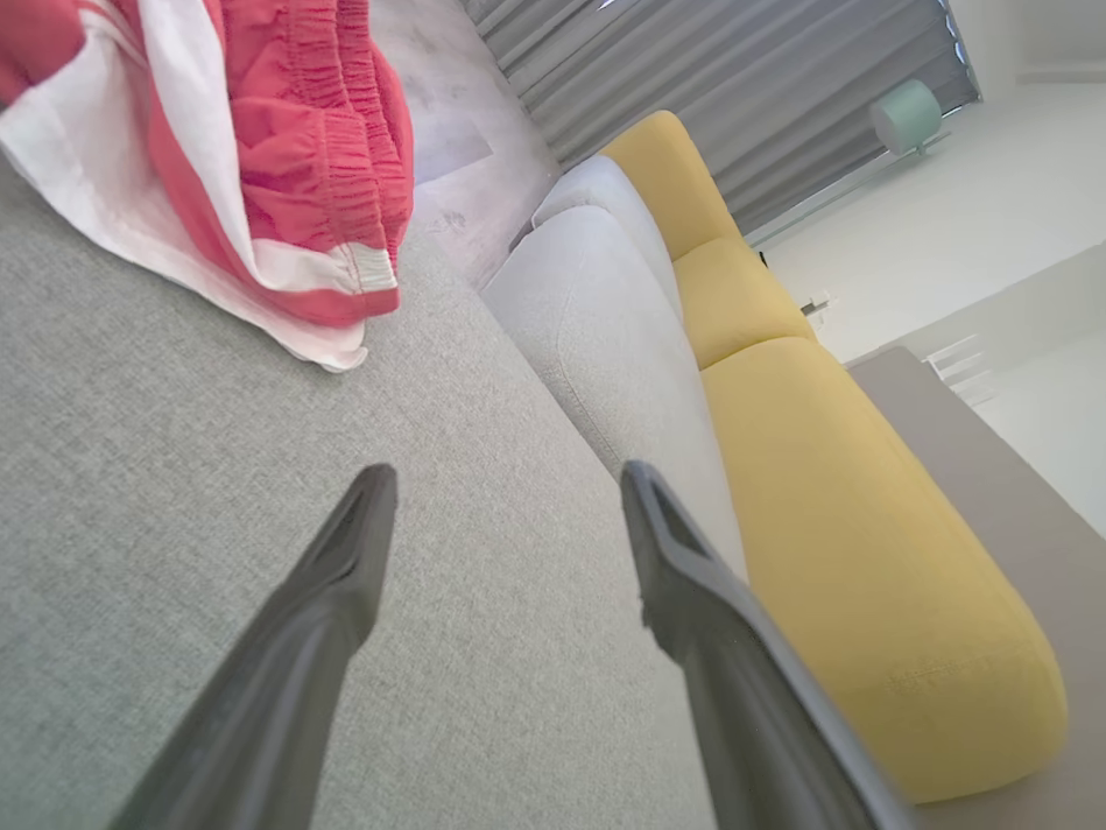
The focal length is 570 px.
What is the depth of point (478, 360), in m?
0.342
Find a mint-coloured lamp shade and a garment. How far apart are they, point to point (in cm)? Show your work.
Mint-coloured lamp shade: pixel (907, 111), depth ≈ 255.3 cm
Garment: pixel (254, 111), depth ≈ 19.0 cm
Offset in the image plane ≈ 238.7 cm
Depth offset = 255.3 − 19.0 = 236.3 cm
Distance = √(offset in the image plane² + depth offset²) = √(238.7² + 236.3²) = 335.9 cm
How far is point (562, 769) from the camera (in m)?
0.232
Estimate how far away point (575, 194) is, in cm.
166.5
